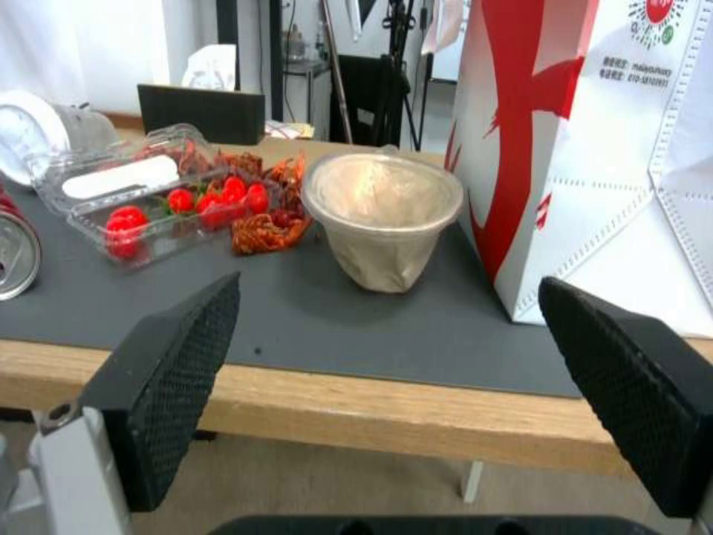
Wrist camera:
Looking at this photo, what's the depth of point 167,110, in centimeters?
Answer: ~72.4 cm
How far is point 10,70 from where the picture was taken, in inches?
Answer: ~32.2 in
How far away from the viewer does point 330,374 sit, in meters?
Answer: ~0.252 m
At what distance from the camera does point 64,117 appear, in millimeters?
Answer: ~461 mm
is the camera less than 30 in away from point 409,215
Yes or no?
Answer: yes
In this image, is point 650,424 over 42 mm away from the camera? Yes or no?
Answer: yes
